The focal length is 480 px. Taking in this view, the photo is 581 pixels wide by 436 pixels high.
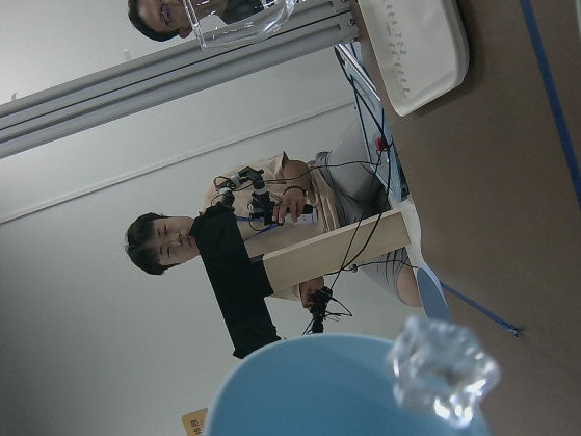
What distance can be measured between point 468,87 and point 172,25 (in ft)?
4.930

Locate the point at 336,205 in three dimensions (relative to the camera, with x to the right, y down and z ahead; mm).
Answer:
(160, -44, 1685)

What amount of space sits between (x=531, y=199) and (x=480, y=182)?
0.273 feet

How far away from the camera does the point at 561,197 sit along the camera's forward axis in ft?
1.016

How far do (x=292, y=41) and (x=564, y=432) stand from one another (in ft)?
1.789

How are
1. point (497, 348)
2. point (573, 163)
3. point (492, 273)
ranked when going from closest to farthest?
point (573, 163) < point (492, 273) < point (497, 348)

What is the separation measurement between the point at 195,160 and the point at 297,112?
598mm

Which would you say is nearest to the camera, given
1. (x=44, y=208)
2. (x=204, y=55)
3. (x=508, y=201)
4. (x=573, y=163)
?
(x=573, y=163)

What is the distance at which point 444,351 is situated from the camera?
216 mm

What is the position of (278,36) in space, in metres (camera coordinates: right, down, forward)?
(-0.016, -0.241, 0.649)

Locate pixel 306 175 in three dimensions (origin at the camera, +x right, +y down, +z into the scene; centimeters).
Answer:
(5.7, -15.4, 175.0)

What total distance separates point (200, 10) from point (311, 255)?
2.991 feet

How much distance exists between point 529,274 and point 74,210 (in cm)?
256.9

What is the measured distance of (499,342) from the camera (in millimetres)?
528

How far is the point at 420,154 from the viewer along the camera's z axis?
1.899 feet

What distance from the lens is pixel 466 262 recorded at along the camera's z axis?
547 millimetres

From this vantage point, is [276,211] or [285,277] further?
[276,211]

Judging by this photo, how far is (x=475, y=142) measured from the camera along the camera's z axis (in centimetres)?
41.2

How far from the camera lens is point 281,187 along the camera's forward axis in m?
1.695

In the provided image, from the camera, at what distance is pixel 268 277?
4.267 feet

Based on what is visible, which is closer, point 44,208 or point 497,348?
point 497,348

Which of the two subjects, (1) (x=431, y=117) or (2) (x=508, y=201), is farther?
(1) (x=431, y=117)

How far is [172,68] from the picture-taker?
2.145 ft
